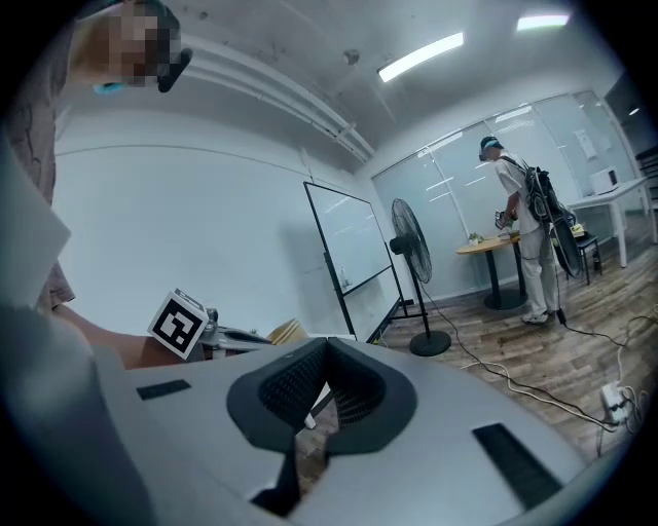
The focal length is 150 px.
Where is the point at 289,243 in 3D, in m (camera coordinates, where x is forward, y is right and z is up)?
(1.244, -0.317, 0.114)

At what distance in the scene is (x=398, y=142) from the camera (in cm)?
224.6

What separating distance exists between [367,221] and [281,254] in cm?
112.0

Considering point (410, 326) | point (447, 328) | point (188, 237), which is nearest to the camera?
point (188, 237)

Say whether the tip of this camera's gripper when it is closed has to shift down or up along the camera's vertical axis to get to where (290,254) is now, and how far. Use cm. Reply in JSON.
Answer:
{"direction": "up", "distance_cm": 8.3}

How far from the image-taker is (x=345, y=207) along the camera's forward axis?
1.50 m

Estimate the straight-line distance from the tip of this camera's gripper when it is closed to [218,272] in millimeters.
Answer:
927

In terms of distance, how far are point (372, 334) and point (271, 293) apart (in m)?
0.88

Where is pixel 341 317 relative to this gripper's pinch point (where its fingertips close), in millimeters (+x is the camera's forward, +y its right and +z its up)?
(1331, 136, -524)

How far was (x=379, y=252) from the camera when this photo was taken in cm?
179.7

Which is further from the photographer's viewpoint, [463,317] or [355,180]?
[355,180]

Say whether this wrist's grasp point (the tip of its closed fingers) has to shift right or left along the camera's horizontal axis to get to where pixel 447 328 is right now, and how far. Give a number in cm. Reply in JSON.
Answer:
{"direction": "right", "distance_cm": 133.4}

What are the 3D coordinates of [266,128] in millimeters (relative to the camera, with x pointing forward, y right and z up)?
(1469, -732, 1539)

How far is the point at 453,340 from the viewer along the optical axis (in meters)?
1.16

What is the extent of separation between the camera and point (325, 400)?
0.96 meters

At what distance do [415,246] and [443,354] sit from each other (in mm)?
1010

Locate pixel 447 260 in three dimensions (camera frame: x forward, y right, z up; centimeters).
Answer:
(210.5, 187.9, -3.9)

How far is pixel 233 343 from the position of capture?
197 millimetres

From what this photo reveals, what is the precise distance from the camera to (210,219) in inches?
32.36

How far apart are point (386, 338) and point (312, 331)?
44.36 inches

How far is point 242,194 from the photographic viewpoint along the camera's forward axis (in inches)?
40.67

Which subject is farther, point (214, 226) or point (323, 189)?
point (323, 189)

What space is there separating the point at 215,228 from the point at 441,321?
242.5 centimetres

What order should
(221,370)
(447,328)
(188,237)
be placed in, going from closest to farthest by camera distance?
(221,370) → (188,237) → (447,328)

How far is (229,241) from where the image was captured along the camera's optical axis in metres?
0.89

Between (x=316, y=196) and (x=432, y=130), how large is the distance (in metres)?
2.53

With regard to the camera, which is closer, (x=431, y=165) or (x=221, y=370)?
(x=221, y=370)
